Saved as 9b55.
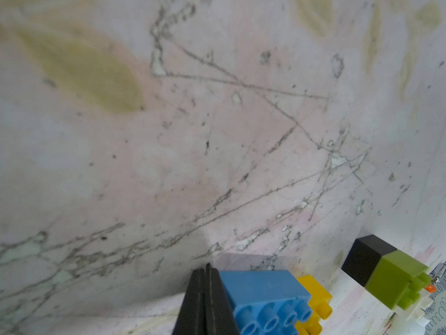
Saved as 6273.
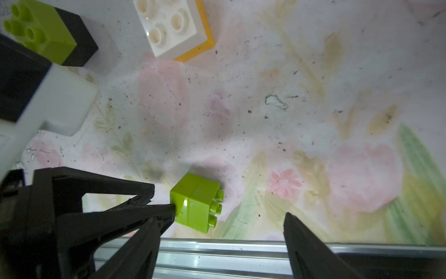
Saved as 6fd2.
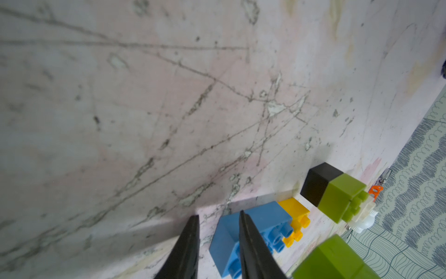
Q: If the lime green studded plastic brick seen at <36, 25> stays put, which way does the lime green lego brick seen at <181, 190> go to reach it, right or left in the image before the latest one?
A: Left
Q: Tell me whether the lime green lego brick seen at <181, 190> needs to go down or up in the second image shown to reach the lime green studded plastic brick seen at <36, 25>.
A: Up
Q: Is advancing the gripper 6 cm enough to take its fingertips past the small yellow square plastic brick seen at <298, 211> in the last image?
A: Yes
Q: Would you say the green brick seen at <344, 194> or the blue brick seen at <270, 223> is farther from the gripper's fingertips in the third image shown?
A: The green brick
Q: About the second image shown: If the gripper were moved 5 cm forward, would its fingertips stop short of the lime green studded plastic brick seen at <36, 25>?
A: Yes
